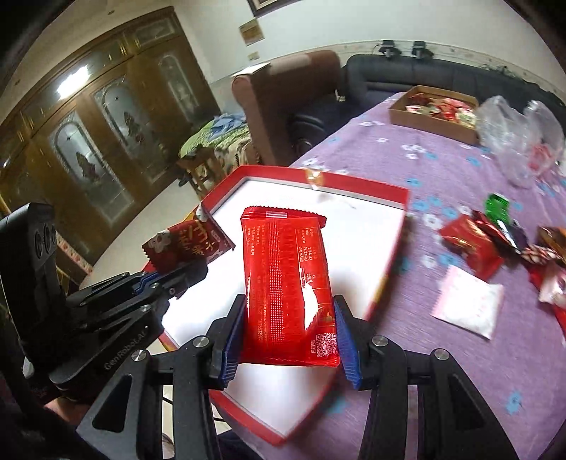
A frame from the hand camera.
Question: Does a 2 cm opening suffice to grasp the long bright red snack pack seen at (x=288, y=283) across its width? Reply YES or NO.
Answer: NO

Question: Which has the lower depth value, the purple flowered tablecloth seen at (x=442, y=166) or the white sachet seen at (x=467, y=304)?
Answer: The white sachet

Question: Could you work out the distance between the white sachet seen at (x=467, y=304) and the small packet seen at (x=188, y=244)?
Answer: 23.9 cm

